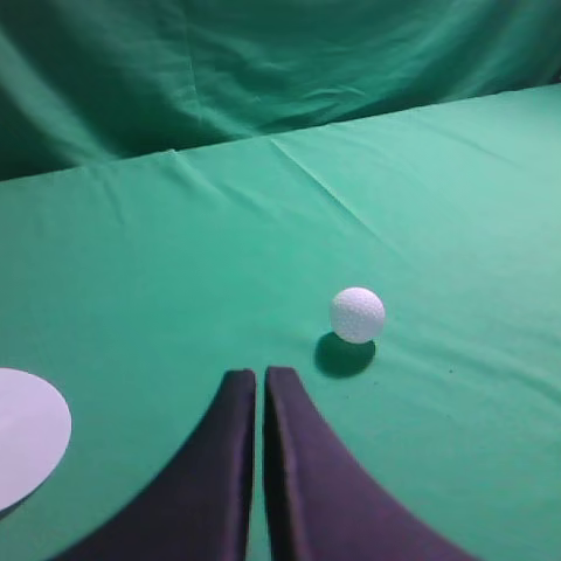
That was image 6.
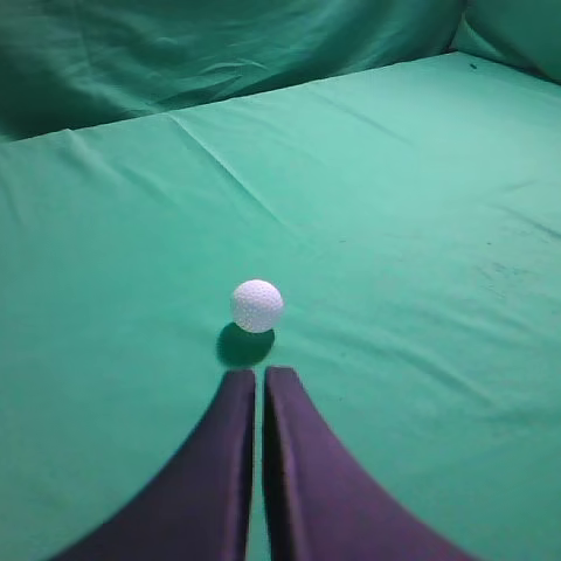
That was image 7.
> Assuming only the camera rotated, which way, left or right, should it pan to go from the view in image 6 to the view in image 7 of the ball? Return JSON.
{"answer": "right"}
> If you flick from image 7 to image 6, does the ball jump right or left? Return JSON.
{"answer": "right"}
